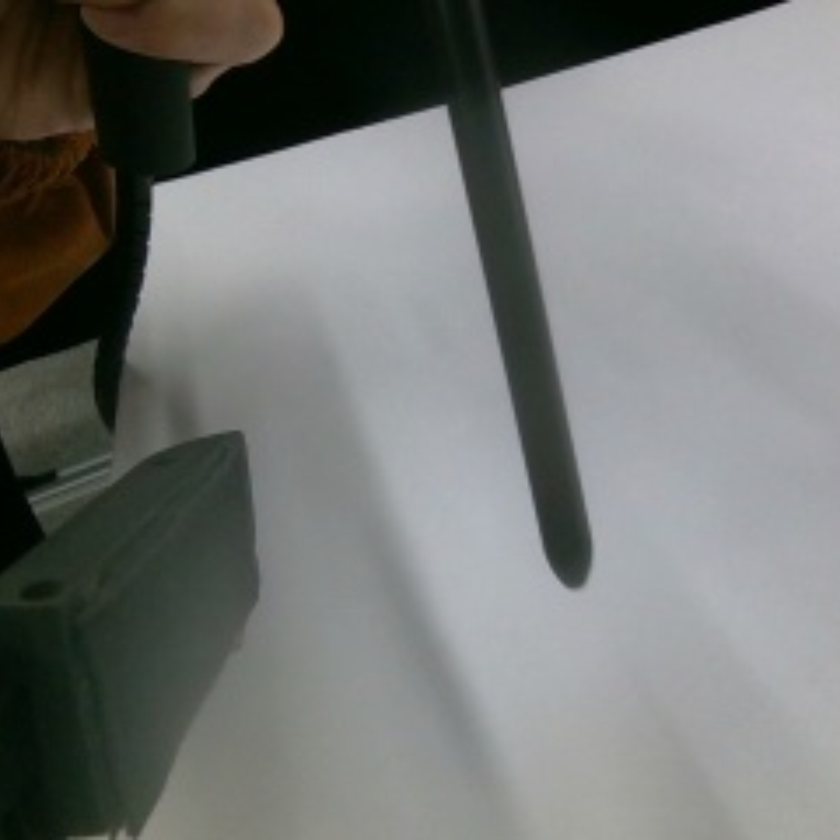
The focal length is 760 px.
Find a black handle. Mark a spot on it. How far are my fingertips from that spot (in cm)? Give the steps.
Where the fingertips would meet: pixel (569, 462), depth ~ 11.2 cm
Black handle: pixel (138, 85), depth ~ 17.8 cm
Ahead = object depth - fingertip depth = 17.8 - 11.2 = 6.6 cm
Right of the fingertips ~ -9.6 cm
Down from the fingertips ~ -8.5 cm
Total distance = sqrt(ahead**2 + right**2 + down**2) = sqrt(6.6**2 + (-9.6)**2 + (-8.5)**2) = 14.4 cm
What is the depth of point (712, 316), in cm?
28.8
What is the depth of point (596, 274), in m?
0.32
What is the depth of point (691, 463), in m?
0.24
